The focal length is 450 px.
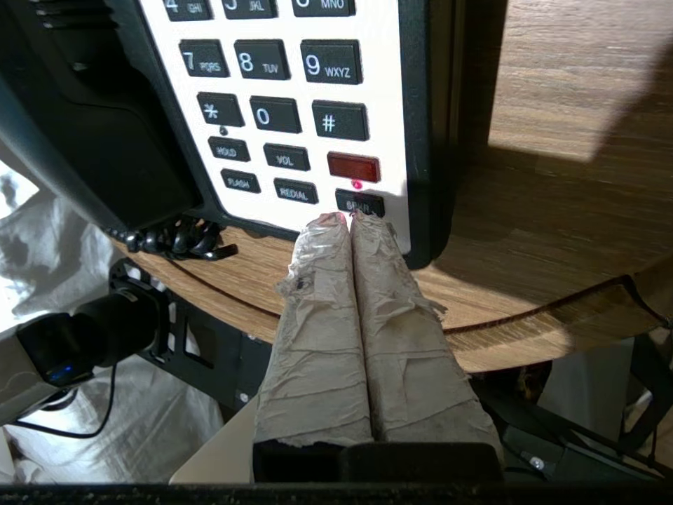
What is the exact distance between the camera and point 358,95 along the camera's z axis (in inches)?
4.34

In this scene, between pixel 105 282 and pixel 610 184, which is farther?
pixel 105 282

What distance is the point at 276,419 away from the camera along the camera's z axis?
76mm

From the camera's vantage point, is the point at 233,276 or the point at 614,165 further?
the point at 233,276

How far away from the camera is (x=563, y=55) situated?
0.112 metres

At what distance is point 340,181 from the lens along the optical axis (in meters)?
0.132

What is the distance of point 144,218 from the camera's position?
0.164 meters

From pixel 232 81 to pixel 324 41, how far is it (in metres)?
0.033

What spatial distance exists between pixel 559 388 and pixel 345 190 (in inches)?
21.86

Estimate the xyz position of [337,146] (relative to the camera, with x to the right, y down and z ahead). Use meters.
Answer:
(0.000, -0.029, 0.123)

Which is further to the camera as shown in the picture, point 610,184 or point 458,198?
point 458,198

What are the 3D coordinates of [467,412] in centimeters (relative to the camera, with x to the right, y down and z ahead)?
(2.3, 2.8, 8.0)

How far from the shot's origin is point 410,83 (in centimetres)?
10.3

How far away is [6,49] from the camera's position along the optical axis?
11.3 centimetres

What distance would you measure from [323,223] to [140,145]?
0.241 feet

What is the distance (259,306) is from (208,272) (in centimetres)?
3.7

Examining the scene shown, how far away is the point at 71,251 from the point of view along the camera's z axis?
2.230 feet
